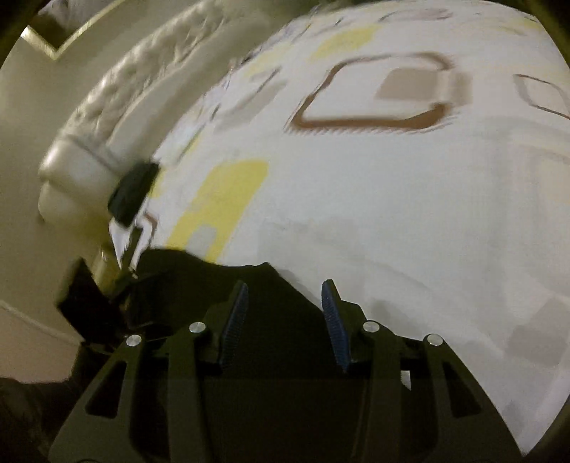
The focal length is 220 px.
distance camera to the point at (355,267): 153 mm.
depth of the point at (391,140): 184 mm.
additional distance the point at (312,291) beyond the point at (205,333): 91 mm.
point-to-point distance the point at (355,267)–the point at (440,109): 194 mm.
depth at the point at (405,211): 148 mm.
